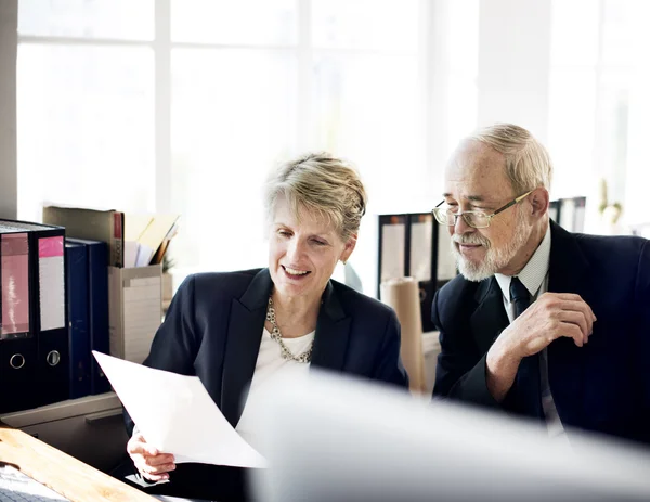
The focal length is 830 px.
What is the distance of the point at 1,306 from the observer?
1.81 meters

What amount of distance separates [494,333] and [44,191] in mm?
1385

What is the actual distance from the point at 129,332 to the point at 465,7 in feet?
6.23

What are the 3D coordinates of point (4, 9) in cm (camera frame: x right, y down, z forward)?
(-79, -60, 206)

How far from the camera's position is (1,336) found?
1820 mm

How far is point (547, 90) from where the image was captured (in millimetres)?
3371

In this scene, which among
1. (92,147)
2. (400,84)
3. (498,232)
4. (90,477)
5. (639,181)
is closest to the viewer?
(90,477)

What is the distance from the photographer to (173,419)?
1428mm

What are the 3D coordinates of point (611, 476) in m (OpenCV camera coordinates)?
(0.57, 0.44, 1.65)

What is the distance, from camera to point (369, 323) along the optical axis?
1.84 metres

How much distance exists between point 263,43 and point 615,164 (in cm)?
191

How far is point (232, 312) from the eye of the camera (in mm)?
1817

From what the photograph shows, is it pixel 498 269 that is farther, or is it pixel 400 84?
pixel 400 84

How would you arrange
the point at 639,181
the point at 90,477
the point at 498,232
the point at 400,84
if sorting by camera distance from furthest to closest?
the point at 639,181, the point at 400,84, the point at 498,232, the point at 90,477

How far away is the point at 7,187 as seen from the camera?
211cm

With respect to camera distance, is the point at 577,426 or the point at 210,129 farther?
the point at 210,129

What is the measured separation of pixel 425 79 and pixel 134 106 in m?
1.22

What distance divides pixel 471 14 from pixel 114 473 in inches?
85.7

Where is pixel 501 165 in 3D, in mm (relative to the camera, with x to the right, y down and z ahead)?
(373, -181, 1768)

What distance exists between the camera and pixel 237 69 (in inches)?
110

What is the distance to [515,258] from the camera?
1807 mm

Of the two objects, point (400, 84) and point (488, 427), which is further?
point (400, 84)

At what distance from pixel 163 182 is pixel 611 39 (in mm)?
2252
